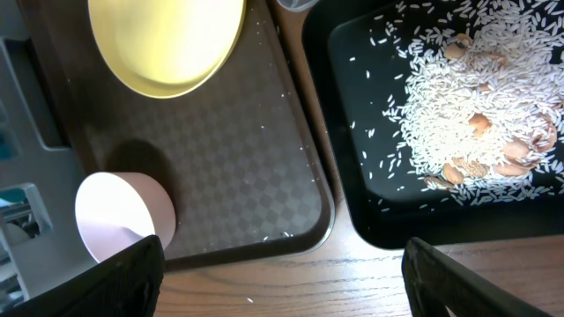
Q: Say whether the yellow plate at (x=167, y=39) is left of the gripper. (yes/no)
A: Yes.
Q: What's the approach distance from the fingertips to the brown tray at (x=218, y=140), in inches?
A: About 7.9 in.
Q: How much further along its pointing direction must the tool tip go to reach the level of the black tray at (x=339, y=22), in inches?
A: About 7.0 in.
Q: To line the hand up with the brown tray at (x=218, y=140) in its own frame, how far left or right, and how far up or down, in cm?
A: 6.4 cm to the left; 3.4 cm down.
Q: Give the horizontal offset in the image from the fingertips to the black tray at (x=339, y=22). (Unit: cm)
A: 4.7 cm to the right.
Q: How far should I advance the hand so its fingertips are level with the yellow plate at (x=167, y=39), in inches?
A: About 9.5 in.
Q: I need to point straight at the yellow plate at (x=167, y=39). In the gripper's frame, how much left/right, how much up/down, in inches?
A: 4.6 in to the left; 2.4 in up.
